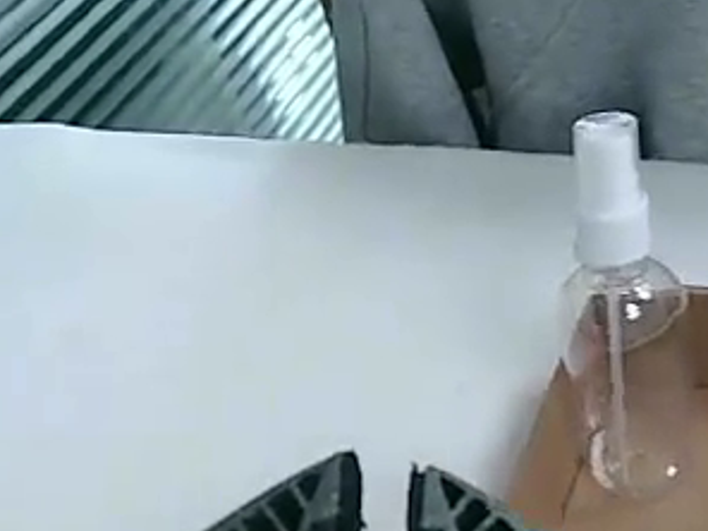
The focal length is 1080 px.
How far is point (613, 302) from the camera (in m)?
0.367
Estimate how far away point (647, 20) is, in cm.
53.1
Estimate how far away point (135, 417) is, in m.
0.537
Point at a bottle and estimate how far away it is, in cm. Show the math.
Location: (625, 302)
Edge pixels: (564, 309), (686, 302)
Apparent span = √((686 - 564)² + (309 - 302)²) = 122 px
True span ≈ 4.3 cm
Depth = focal length × true span / apparent span = 1080 × 4.3 / 122 = 38.1 cm
